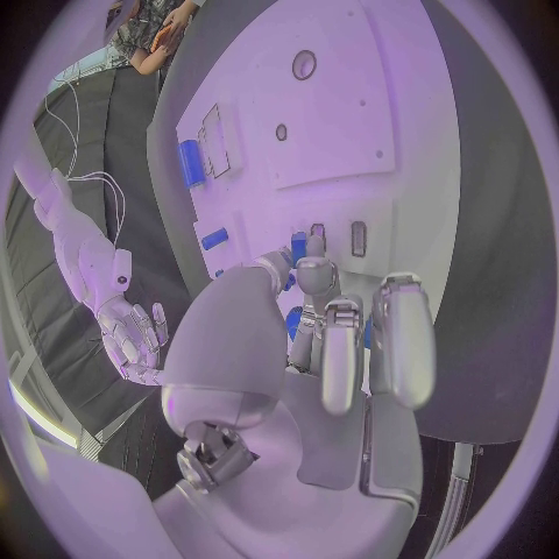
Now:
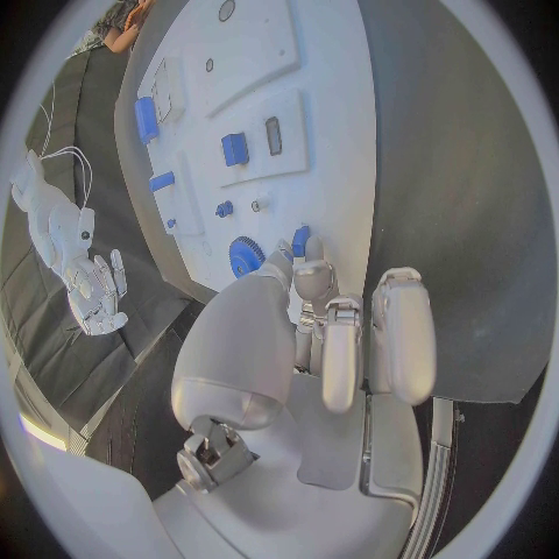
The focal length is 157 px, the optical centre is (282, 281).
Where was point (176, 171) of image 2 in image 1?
[230, 229]
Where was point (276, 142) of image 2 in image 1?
[360, 245]
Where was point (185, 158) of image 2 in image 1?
[241, 219]
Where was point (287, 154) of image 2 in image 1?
[370, 259]
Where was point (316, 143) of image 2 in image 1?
[397, 255]
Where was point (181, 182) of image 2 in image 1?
[235, 241]
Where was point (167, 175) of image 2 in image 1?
[219, 232]
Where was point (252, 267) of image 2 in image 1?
hidden
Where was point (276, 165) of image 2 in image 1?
[356, 267]
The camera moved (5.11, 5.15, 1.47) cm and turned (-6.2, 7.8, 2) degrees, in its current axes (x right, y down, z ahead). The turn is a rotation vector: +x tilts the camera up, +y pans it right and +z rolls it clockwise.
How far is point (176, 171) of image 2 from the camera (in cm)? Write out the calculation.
In image 1: (230, 229)
Lens distortion: too large to triangulate
Depth by eye ≈ 18.0 cm
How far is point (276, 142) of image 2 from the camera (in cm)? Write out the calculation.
In image 1: (360, 245)
Lens distortion: too large to triangulate
Depth by eye ≈ 10.7 cm
